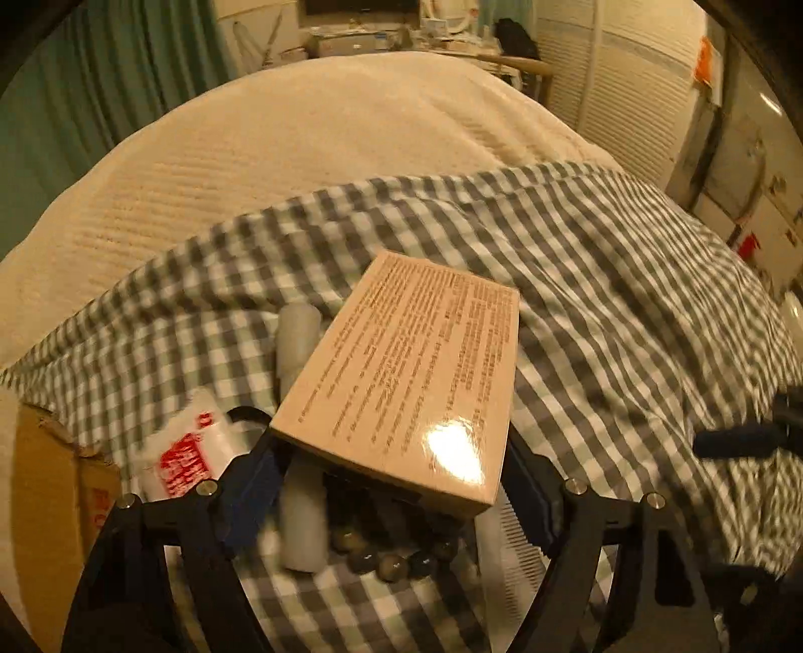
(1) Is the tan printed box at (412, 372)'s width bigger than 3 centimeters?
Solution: Yes
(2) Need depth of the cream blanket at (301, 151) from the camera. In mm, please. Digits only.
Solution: 202
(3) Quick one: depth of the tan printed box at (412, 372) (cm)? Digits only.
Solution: 10.0
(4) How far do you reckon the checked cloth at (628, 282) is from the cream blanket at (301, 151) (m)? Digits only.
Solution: 0.262
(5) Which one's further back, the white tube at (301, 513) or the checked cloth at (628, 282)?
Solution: checked cloth
